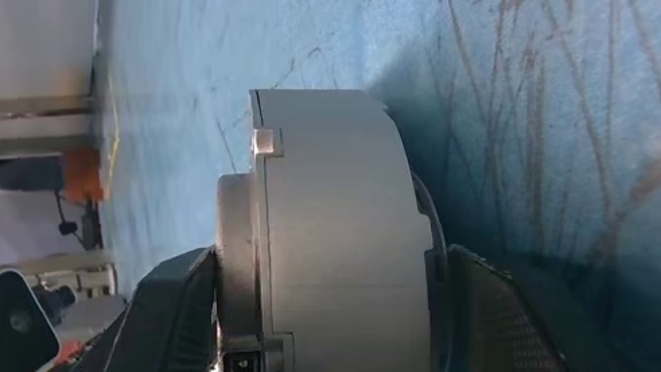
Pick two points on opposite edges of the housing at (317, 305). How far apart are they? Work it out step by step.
Real size ≈ 3.6 cm
Edge pixels: (220, 305), (427, 305)
Size in the image = 427 − 220 = 207 px
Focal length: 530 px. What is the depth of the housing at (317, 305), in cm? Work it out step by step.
Distance from the camera = focal length × real size / size in the image = 530 × 3.6 / 207 = 9.2 cm
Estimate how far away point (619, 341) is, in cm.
8.2
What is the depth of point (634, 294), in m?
0.079
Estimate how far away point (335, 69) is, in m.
0.158
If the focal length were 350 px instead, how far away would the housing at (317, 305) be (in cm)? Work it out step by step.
Distance from the camera = focal length × real size / size in the image = 350 × 3.6 / 207 = 6.1 cm
